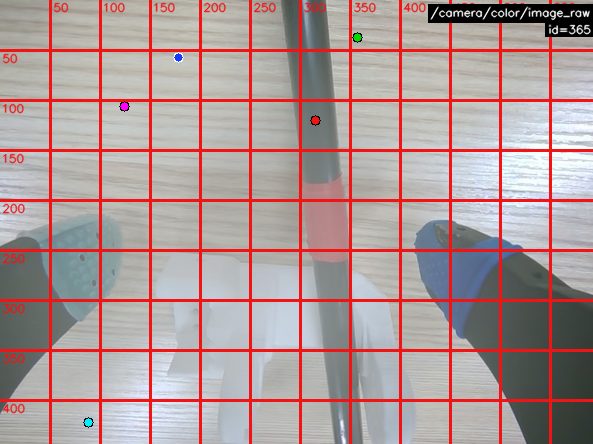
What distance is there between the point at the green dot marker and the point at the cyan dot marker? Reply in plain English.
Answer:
The point at the green dot marker and the point at the cyan dot marker are 9.3 inches apart.
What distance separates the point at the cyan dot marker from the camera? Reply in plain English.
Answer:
The estimated depth of the point at the cyan dot marker from the camera is 7.8 inches.
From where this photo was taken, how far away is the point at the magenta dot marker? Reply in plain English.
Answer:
The distance between the lens and the point at the magenta dot marker is 5.0 inches.
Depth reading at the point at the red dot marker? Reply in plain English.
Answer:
The point at the red dot marker is at a depth of 3.7 inches.
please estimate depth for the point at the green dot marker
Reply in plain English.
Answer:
Looking through the camera, the point at the green dot marker is about 4.7 inches away.
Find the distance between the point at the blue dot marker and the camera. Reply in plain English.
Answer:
Relative to the camera, the point at the blue dot marker sits at a depth of 4.8 inches.
